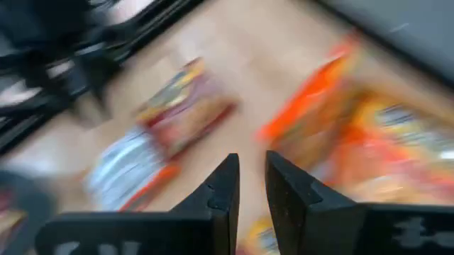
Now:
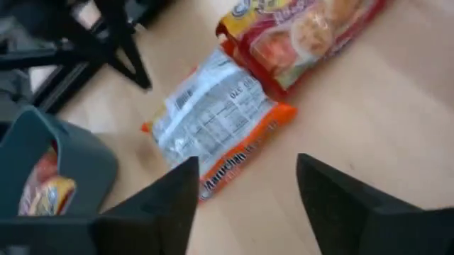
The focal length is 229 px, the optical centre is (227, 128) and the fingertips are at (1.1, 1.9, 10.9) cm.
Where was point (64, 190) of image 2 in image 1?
[14, 219]
